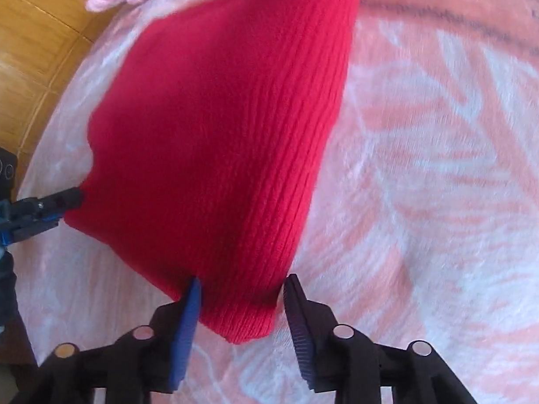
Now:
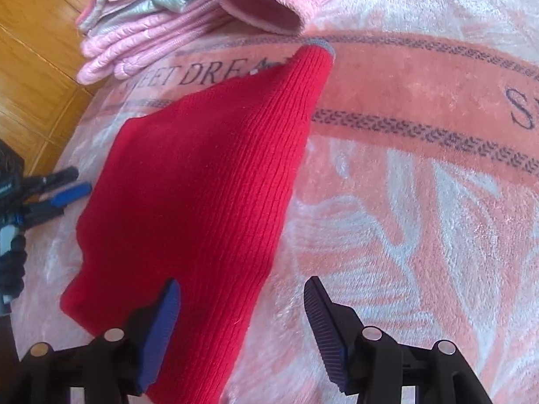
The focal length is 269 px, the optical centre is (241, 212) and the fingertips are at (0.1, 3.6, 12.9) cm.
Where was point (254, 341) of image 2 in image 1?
[319, 211]
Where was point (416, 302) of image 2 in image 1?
[494, 159]
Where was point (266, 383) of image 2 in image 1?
[338, 265]
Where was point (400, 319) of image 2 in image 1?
[483, 176]
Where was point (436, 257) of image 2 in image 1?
[501, 120]
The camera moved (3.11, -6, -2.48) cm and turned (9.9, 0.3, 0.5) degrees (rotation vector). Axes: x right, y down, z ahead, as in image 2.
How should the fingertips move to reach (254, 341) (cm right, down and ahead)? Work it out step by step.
In image 1: (319, 211)
Lens distortion: too large to triangulate
Depth by eye ≈ 15.5 cm
Right of the camera ≈ 0.9 cm
Down from the camera ≈ 8.1 cm
Offset = (right, down, depth) - fingertips = (0.9, 8.1, 15.5) - (0.1, 3.6, 12.9) = (0.8, 4.5, 2.6) cm
Is that point where the fingertips would close? no
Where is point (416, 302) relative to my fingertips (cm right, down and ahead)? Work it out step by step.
In image 1: (494, 159)
Lens distortion: too large to triangulate
Depth by eye ≈ 11.6 cm
Right of the camera ≈ 9.4 cm
Down from the camera ≈ 4.8 cm
Offset = (right, down, depth) - fingertips = (9.4, 4.8, 11.6) - (0.1, 3.6, 12.9) = (9.3, 1.2, -1.3) cm
Is that point where the fingertips would close? no
